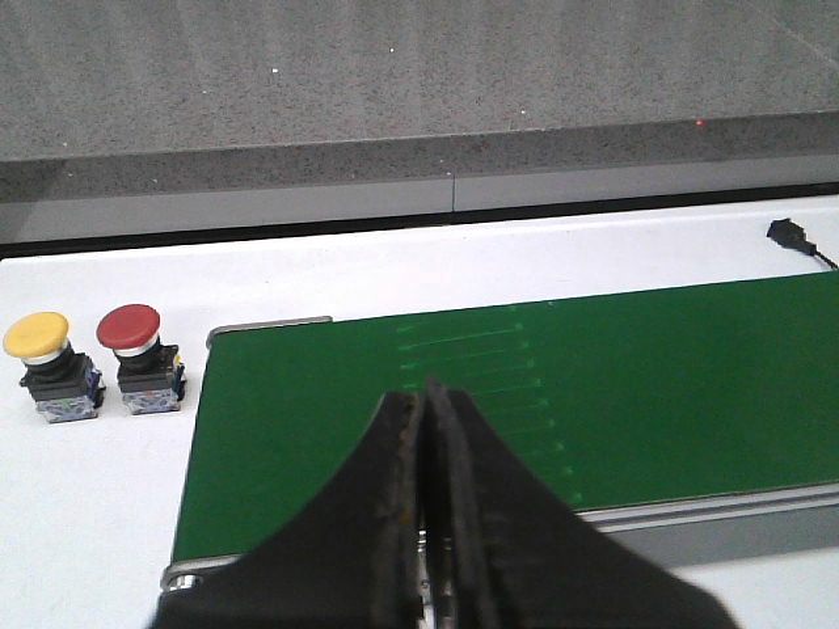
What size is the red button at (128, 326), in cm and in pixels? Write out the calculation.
Physical size ~ 3.8 cm
Opposite edges: (98, 326), (159, 326)
Size in the image = 159 - 98 = 61 px
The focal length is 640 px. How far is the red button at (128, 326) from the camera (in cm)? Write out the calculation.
Depth = focal length * physical size / size in the image = 640 * 3.8 / 61 = 39.9 cm
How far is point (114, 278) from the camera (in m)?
0.561
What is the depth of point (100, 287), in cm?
55.3
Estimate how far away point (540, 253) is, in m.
0.571
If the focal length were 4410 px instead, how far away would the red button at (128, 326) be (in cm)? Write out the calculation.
Depth = focal length * physical size / size in the image = 4410 * 3.8 / 61 = 274.7 cm
